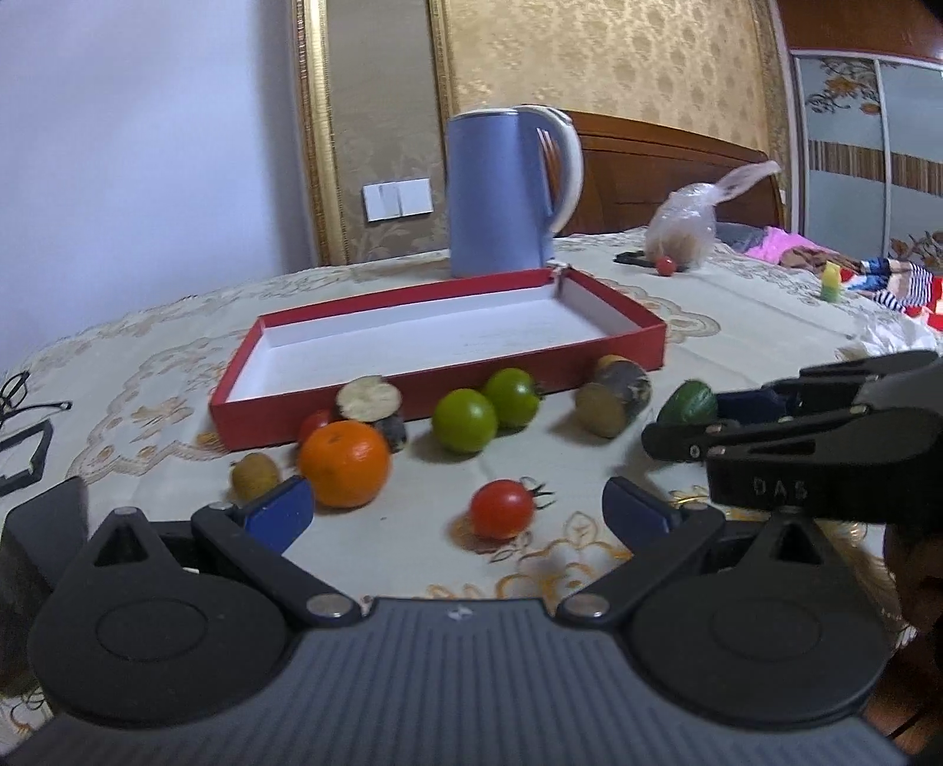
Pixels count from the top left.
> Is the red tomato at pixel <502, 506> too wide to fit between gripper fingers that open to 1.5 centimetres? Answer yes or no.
yes
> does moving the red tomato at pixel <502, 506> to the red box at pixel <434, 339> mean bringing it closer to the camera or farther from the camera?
farther
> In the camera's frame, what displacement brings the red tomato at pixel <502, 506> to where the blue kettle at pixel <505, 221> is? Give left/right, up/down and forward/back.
4.3 centimetres right, then 24.5 centimetres up, then 36.5 centimetres forward
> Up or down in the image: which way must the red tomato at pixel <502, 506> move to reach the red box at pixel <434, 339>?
up
